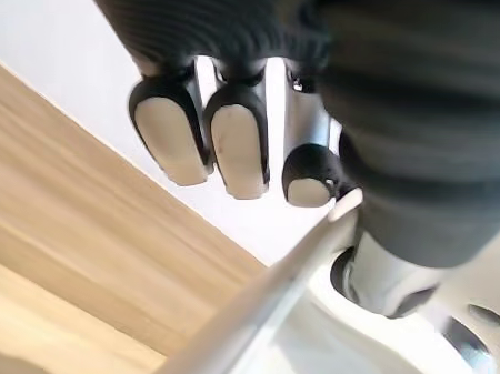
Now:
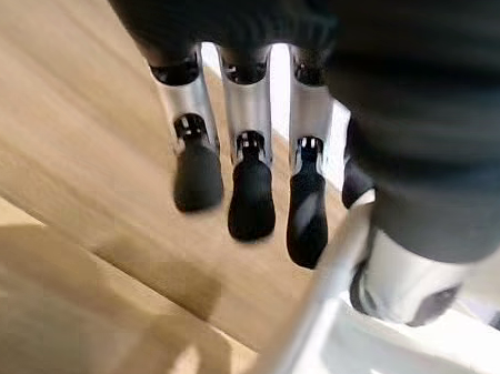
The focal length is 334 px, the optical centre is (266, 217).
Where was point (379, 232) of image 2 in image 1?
on the gripper
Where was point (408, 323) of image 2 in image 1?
on the gripper
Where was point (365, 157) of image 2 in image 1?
on the gripper
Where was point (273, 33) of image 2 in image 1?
on the gripper
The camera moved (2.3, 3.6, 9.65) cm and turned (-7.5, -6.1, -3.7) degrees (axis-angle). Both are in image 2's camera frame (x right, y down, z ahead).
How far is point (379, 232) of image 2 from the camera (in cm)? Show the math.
In image 1: it moves with the camera, so can't triangulate
Estimated depth ~ 5.6 cm
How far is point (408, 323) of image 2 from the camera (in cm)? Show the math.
In image 1: it moves with the camera, so can't triangulate
Estimated depth ~ 6.3 cm
